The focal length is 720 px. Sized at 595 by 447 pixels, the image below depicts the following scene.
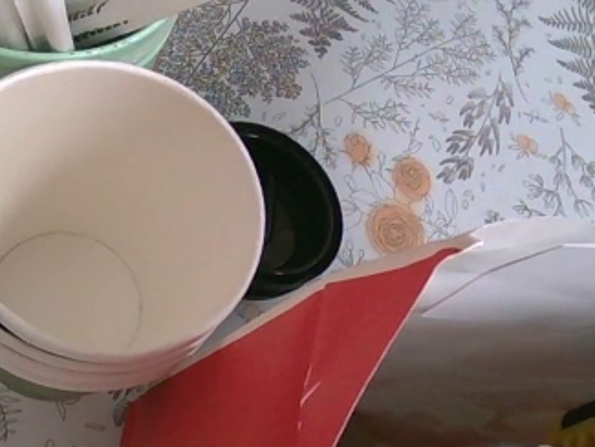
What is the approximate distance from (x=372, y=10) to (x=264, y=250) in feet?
0.69

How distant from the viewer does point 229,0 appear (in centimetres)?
44.2

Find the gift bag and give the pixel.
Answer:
(255,414)

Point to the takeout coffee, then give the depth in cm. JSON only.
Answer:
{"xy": [96, 224], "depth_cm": 28.3}

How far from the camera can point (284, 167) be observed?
38.1cm

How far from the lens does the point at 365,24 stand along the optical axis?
0.48m

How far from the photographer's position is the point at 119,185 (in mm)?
255

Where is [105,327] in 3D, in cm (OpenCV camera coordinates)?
(-7.7, 4.2, 28.2)

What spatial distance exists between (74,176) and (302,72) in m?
0.22

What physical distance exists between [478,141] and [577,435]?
281 mm

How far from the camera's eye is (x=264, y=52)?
438mm

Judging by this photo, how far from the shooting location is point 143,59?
23.0 cm

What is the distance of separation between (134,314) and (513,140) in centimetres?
31.4

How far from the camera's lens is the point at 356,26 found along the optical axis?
0.48 m

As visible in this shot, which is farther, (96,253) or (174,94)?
(96,253)

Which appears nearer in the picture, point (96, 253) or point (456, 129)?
point (96, 253)

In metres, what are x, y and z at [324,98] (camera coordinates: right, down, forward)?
(0.017, -0.076, 0.443)

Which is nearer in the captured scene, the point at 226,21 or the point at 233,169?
the point at 233,169

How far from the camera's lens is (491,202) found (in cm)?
46.8
